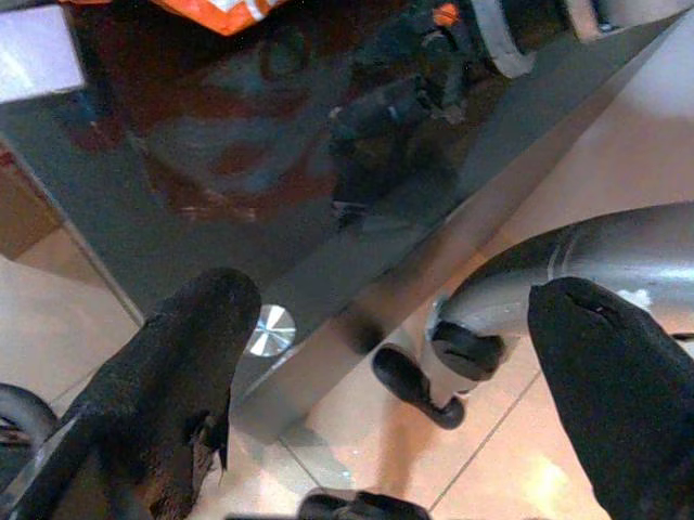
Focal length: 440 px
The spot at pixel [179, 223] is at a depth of 0.244 m.
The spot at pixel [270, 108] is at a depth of 0.281 m.
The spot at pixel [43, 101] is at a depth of 0.266 m.
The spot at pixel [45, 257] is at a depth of 0.785 m.
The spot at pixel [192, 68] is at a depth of 0.287 m.
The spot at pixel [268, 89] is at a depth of 0.287 m.
